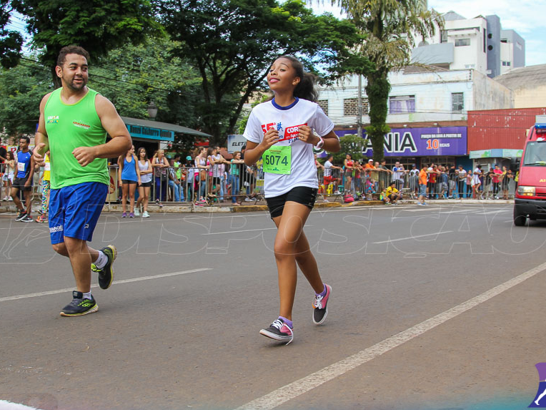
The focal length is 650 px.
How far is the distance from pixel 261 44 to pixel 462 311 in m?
28.6

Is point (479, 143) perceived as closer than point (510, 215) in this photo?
No

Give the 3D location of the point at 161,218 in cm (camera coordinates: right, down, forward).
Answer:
(-263, 32, 1542)

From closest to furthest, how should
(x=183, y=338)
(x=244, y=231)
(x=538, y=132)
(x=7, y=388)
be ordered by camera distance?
1. (x=7, y=388)
2. (x=183, y=338)
3. (x=244, y=231)
4. (x=538, y=132)

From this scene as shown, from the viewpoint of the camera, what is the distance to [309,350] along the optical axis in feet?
13.1

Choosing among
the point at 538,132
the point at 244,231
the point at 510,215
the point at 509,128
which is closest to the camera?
the point at 244,231

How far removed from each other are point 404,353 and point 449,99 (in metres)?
49.3

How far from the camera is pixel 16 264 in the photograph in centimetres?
772

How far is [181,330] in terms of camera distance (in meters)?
4.46

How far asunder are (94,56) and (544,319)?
58.9 feet

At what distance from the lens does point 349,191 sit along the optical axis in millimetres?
25158

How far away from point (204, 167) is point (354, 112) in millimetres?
37475

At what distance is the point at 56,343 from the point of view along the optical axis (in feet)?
13.4

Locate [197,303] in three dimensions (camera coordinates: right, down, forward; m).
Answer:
(-0.62, 0.81, 5.40)

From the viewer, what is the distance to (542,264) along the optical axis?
316 inches

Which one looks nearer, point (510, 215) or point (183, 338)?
point (183, 338)

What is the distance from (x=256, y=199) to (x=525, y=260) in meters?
12.8

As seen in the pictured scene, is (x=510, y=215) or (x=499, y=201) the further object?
(x=499, y=201)

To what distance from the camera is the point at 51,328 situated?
14.7 ft

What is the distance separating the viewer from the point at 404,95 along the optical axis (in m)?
52.2

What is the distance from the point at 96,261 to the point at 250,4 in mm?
28195

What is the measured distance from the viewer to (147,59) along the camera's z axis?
146ft

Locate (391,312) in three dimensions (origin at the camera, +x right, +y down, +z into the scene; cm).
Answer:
(93, 84, 513)
